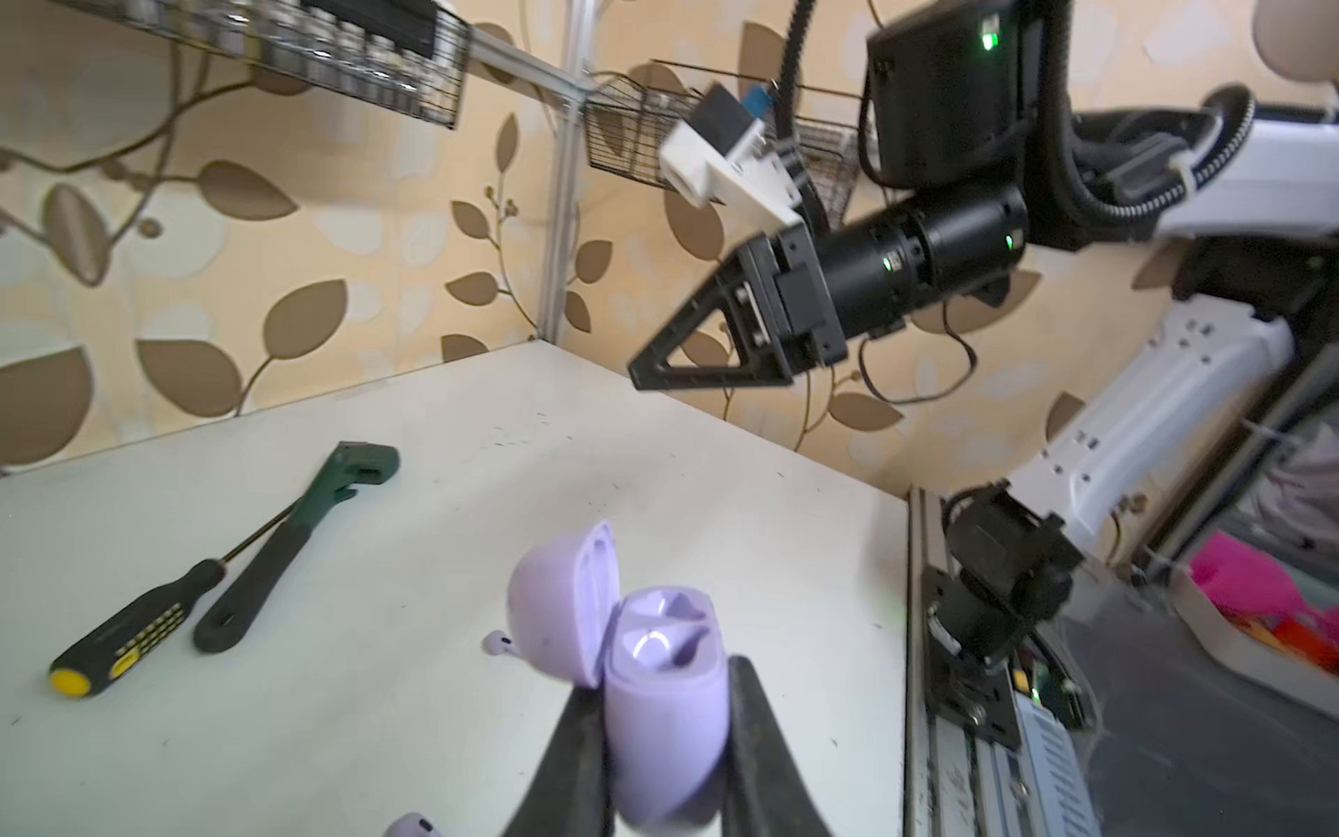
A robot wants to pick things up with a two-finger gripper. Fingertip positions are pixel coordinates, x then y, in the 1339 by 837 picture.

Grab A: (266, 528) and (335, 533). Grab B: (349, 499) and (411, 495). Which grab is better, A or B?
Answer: A

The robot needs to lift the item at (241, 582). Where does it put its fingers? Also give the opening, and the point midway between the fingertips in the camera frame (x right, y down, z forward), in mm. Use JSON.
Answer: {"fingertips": [[272, 507], [356, 516]], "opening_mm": 67, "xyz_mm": [-313, 78, 413]}

